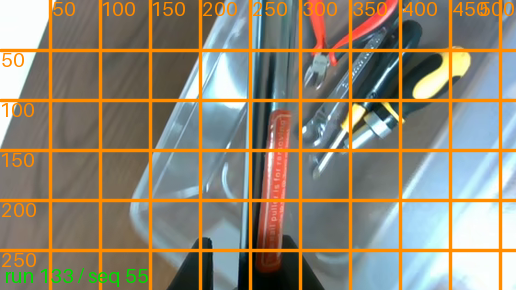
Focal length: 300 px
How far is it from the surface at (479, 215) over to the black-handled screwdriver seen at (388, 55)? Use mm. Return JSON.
{"estimate_mm": 146}
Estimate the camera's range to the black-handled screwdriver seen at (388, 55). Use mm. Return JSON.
{"estimate_mm": 237}
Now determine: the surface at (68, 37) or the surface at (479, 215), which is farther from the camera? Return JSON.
{"estimate": "surface at (68, 37)"}
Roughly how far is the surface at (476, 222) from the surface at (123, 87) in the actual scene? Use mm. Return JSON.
{"estimate_mm": 362}
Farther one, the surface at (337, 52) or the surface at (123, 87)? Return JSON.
{"estimate": "surface at (123, 87)"}
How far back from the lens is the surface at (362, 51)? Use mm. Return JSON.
{"estimate_mm": 256}
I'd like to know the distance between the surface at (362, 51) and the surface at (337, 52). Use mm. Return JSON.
{"estimate_mm": 23}
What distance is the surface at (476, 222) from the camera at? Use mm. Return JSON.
{"estimate_mm": 236}
